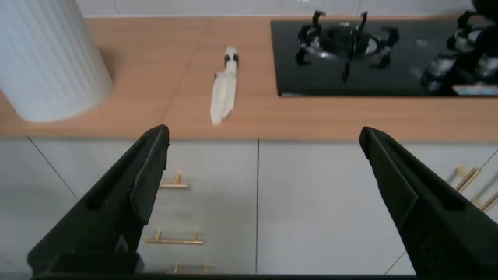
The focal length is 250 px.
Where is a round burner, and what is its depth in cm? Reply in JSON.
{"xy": [336, 36], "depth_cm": 62.5}
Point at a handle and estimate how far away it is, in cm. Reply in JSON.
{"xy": [156, 240], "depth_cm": 71.7}
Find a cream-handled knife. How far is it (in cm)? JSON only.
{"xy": [226, 77], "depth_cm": 47.0}
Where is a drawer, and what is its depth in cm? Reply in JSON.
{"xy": [223, 225], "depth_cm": 71.4}
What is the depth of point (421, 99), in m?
0.45
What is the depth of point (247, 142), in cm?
46.7
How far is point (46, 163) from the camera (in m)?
0.52
